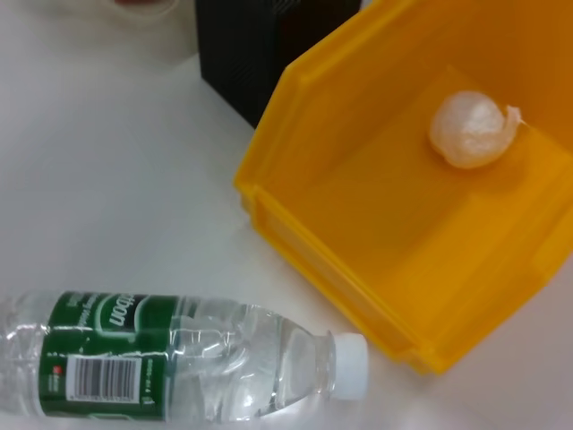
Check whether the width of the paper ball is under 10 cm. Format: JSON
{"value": true}
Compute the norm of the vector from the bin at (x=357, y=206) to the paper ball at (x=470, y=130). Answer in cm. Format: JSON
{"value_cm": 8}
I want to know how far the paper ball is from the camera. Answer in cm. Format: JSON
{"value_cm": 34}
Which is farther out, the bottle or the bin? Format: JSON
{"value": "bin"}
